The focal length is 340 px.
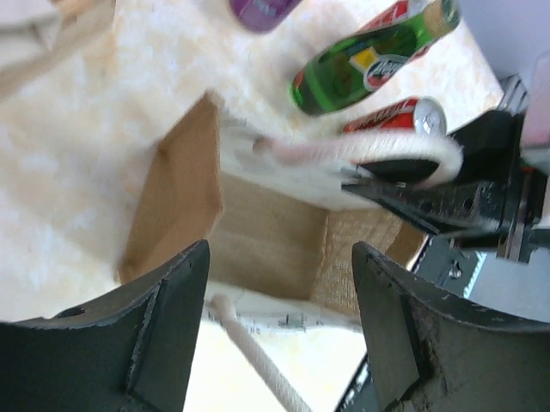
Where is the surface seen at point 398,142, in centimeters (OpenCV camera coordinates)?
(6.1, -3.3, 17.3)

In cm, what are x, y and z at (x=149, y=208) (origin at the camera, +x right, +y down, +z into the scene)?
(-11.5, 0.1, 29.7)

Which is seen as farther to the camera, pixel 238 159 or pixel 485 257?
pixel 485 257

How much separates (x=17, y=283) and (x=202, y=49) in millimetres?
273

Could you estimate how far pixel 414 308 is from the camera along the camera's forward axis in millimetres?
80

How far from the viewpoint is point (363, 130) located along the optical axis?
398 millimetres

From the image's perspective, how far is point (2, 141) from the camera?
26.2 cm

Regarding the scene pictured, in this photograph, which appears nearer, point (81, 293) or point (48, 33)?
point (48, 33)

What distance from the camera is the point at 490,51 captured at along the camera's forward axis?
24.79 inches

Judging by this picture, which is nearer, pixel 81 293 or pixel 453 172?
pixel 453 172

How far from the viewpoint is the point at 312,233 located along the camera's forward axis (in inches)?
15.69

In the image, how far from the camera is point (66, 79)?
28.6cm

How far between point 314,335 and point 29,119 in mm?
356

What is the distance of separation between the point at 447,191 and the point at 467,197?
0.054 feet

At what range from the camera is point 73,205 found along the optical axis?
28.4 centimetres

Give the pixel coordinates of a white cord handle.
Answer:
[361, 154]

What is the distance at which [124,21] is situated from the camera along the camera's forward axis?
0.31 metres

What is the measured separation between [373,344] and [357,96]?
0.28 meters
